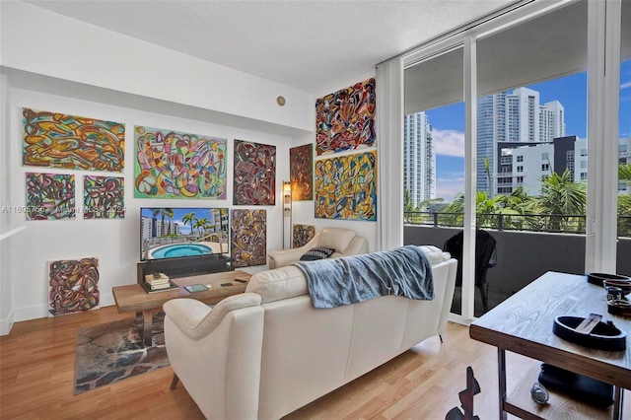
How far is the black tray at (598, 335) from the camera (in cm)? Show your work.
Edge pixels: (553, 328), (626, 338)
Actual size ≈ 24.3 cm
Apparent size = √((626 - 553)² + (338 - 328)²) = 74 px
Focal length ≈ 310 px
Distance = focal length × actual size / apparent size = 310 × 24.3 / 74 = 101.8 cm
